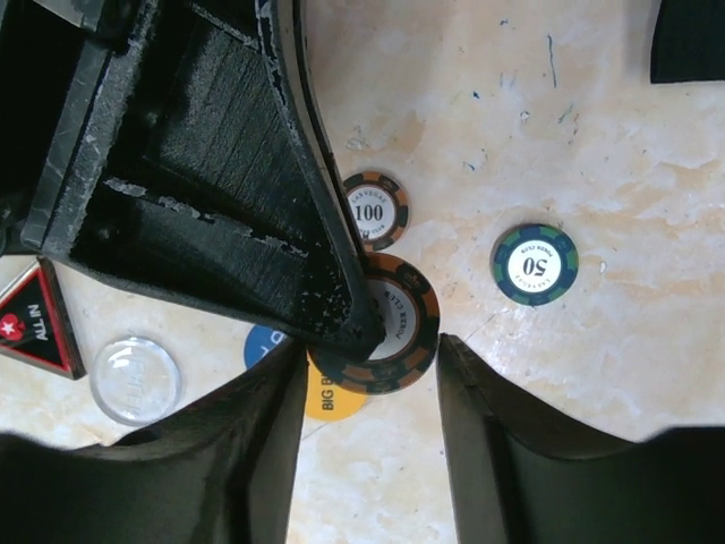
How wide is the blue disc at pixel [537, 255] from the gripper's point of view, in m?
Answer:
0.042 m
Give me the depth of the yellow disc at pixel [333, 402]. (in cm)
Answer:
25.9 cm
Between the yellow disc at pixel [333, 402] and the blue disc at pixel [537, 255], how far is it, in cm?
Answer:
13.0 cm
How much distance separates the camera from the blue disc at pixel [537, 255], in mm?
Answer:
242 mm
